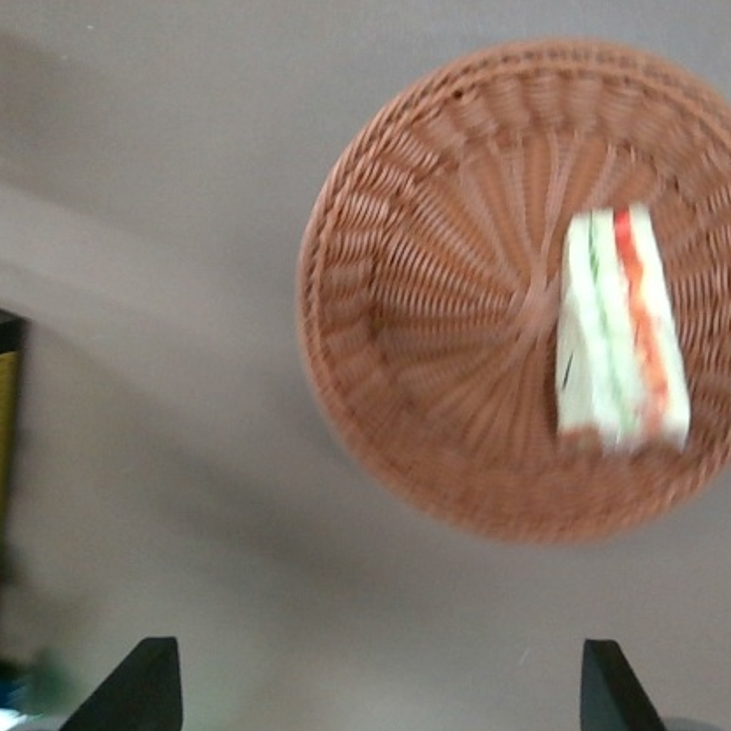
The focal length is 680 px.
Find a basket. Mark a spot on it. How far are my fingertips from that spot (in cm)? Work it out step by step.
Where the fingertips would meet: at (386, 649), depth ≈ 16.3 cm
Basket: at (429, 253), depth ≈ 43.9 cm
Ahead = object depth - fingertip depth = 43.9 - 16.3 = 27.6 cm
Right of the fingertips ≈ 0.7 cm
Down from the fingertips ≈ -16.6 cm
Straight-line distance = sqrt(ahead^2 + right^2 + down^2) = sqrt(27.6^2 + 0.7^2 + (-16.6)^2) = 32.2 cm
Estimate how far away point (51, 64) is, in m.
0.44
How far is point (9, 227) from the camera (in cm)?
48.4
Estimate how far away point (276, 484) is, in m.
0.52
